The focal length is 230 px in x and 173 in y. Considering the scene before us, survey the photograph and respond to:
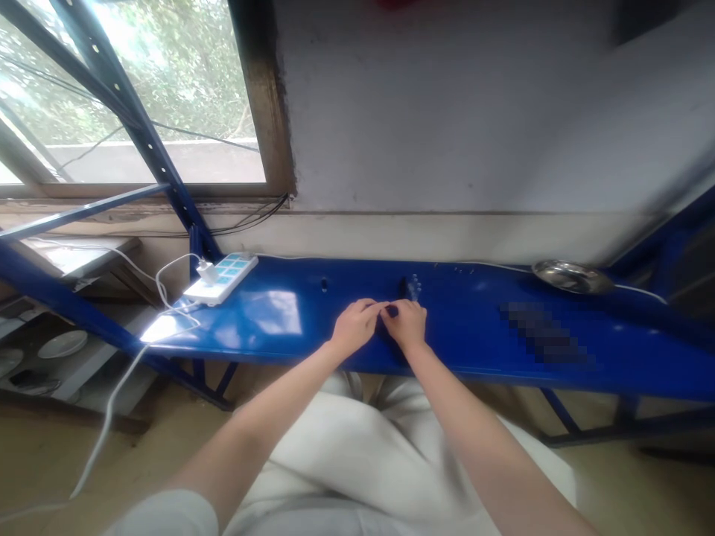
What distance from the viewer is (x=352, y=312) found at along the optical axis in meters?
0.420

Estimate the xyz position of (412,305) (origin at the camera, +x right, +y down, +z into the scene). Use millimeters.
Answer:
(101, 96, 462)

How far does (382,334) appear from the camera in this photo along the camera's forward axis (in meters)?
0.445

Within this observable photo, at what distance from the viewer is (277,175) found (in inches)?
21.64

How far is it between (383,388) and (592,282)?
2.113ft

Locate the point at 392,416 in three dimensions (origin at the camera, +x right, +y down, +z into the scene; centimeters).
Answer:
(6.0, 34.9, 42.1)

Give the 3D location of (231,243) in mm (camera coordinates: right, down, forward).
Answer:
(-397, -102, 684)

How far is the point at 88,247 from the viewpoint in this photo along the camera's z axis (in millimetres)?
581

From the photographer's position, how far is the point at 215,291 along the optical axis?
0.505 meters

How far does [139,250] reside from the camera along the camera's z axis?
687 millimetres

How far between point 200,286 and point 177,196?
313 millimetres

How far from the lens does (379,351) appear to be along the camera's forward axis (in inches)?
17.36

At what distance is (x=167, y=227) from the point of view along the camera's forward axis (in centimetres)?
63.1

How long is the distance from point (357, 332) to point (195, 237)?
0.571 metres

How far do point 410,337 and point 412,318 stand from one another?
0.044 meters

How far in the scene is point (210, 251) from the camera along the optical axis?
673 mm
